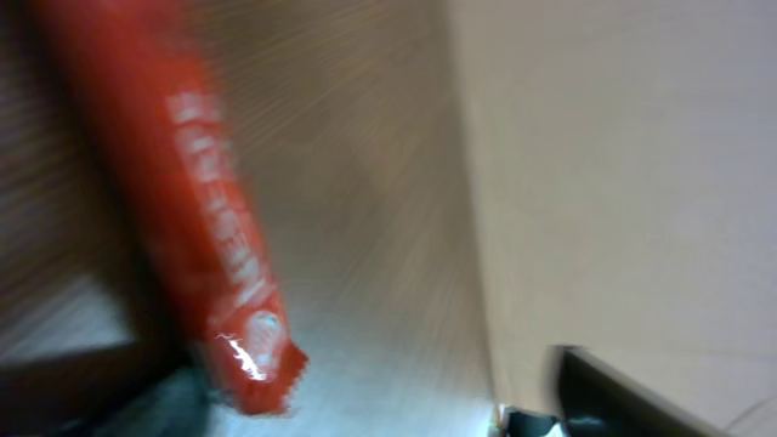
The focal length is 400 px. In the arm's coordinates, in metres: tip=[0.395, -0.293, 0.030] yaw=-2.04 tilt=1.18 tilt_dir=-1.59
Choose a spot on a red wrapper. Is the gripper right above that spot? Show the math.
Red wrapper: at (123, 49)
Where the gripper would land: (263, 339)
Offset right in the picture ≈ -0.042 m
Offset up in the picture ≈ 0.065 m
Picture right, in the arm's axes = (cos(yaw), sin(yaw)) = (cos(-2.04), sin(-2.04)) = (-0.452, -0.892)
Picture up, in the arm's axes = (-sin(yaw), cos(yaw)) = (0.892, -0.452)
Move = offset right * picture right + offset up * picture up = -0.042 * (-0.452, -0.892) + 0.065 * (0.892, -0.452) = (0.077, 0.008) m
New position = tip + move = (0.395, -0.293) + (0.077, 0.008) = (0.472, -0.285) m
Length of the move = sqrt(0.077^2 + 0.008^2) = 0.077 m
Lined up (within 0.02 m)? 0.077 >= 0.02, so no
